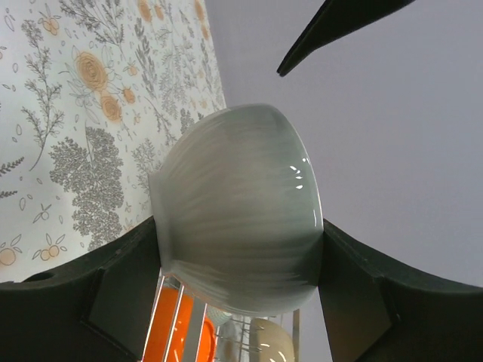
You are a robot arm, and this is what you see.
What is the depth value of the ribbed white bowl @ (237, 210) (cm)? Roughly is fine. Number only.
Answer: 11
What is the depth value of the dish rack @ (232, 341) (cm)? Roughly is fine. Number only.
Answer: 55
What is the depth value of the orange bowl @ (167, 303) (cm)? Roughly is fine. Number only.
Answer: 31
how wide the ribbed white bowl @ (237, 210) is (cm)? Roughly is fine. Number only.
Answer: 7
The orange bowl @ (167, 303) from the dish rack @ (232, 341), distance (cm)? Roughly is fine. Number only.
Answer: 30
